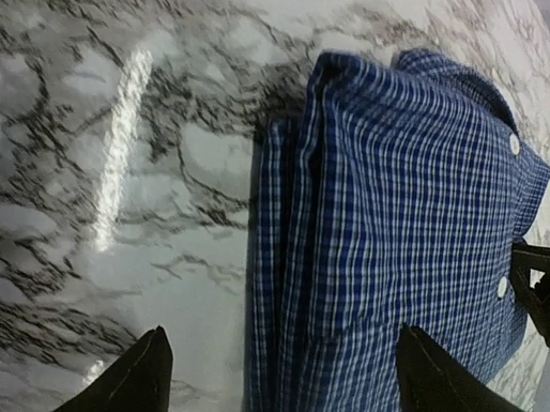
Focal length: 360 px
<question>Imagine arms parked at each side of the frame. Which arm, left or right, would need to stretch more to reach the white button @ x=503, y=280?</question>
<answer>Left</answer>
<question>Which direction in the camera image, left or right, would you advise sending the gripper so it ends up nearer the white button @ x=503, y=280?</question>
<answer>Right</answer>
